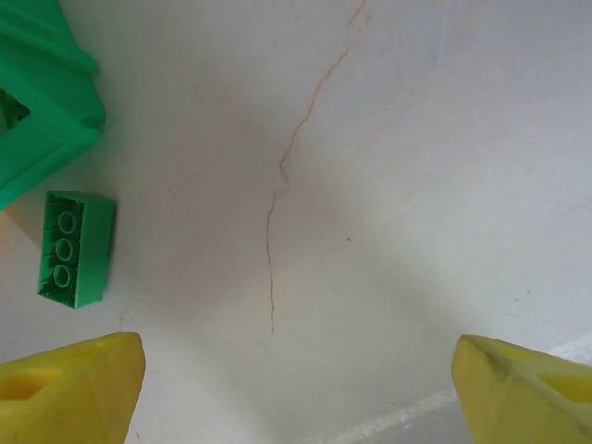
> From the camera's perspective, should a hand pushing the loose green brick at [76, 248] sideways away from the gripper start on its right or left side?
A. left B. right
B
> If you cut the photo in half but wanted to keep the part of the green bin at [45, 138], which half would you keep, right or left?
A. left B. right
A
